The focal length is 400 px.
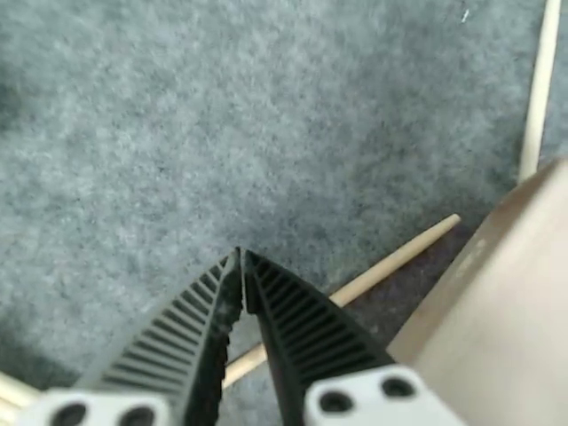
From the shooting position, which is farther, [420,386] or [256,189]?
[256,189]

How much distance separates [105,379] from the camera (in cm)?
7.8

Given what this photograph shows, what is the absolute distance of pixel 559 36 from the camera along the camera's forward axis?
0.154 m

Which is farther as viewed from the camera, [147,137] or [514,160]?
[514,160]

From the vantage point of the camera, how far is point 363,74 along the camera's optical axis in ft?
0.465

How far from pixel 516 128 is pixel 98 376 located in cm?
16.0

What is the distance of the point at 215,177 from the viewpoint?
0.136m

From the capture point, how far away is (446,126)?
15.0cm

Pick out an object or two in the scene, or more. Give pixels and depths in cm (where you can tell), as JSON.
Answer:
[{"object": "basket wall", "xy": [505, 302]}, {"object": "chopstick", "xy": [391, 263], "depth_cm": 14.8}]

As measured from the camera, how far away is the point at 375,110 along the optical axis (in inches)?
5.67

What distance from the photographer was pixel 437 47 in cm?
14.6

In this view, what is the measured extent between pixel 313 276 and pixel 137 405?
0.278 feet

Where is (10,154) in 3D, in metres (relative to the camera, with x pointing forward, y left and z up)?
(0.124, 0.085, 0.018)

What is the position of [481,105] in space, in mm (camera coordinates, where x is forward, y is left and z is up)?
(152, -74, 41)

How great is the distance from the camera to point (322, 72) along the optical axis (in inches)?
5.46

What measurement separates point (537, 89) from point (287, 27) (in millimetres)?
99

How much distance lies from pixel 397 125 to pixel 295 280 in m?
0.073

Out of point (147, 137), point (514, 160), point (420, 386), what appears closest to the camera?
point (420, 386)
